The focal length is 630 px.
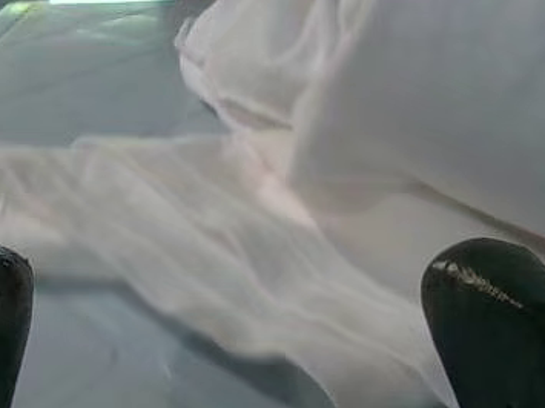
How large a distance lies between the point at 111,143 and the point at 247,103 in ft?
0.272

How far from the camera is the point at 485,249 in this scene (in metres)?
0.096

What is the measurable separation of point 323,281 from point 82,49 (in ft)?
1.107

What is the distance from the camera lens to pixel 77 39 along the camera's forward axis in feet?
1.536

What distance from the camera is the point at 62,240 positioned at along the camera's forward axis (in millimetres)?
182

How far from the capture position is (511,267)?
89 mm

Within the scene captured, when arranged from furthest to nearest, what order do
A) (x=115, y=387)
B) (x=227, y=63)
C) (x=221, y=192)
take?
(x=227, y=63)
(x=221, y=192)
(x=115, y=387)

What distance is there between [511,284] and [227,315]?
0.297ft

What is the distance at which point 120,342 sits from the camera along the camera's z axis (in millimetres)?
162

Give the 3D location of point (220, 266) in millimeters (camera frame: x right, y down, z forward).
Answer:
(-15, 17, 175)

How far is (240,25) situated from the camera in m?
0.322

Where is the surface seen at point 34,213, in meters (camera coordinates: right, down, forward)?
(-0.074, 0.003, 0.189)

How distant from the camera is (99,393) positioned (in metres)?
0.147

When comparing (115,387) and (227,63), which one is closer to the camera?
(115,387)

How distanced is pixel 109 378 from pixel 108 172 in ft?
0.257

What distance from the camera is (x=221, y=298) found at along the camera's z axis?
0.167 m

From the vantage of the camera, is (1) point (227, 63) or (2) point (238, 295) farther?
(1) point (227, 63)

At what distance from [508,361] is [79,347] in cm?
11.4

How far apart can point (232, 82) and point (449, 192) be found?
17.5 centimetres

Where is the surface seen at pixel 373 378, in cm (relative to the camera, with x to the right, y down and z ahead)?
(2.3, 4.0, 14.5)

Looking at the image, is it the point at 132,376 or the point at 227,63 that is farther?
the point at 227,63

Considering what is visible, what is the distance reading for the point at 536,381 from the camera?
0.247 feet

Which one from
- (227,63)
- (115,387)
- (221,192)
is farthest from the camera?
(227,63)
